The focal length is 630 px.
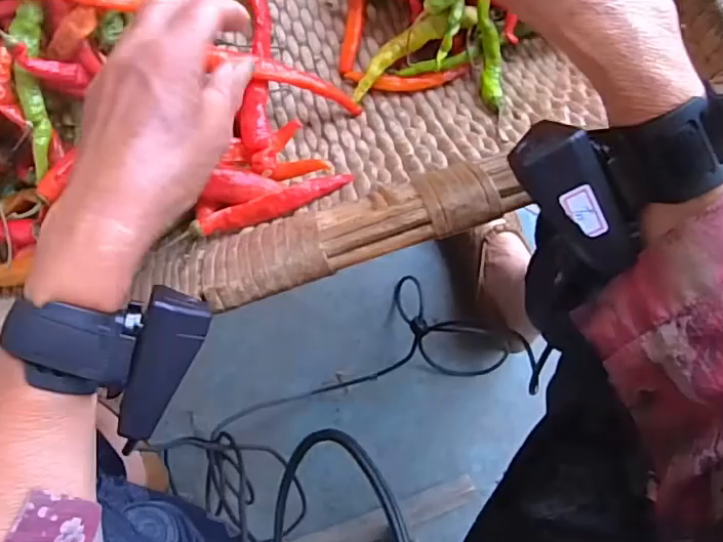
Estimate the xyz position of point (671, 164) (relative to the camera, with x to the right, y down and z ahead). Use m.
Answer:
(0.123, -0.043, 0.226)

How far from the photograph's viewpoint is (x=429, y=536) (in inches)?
27.78

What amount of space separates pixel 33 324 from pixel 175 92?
11.5 cm

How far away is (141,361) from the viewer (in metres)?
0.27

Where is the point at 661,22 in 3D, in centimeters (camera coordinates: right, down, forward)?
(12.3, -10.1, 22.1)

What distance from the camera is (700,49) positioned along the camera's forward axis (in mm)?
355

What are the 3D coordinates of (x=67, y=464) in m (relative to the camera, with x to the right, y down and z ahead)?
(-0.122, 0.080, 0.234)

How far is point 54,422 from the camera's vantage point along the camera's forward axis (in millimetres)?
229

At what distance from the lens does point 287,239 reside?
1.014 feet

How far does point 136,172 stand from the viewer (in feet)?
0.79

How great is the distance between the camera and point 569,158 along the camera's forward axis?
0.789 feet

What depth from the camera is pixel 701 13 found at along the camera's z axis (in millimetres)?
336

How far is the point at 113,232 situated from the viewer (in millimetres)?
233

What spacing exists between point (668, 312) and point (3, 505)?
29.0cm
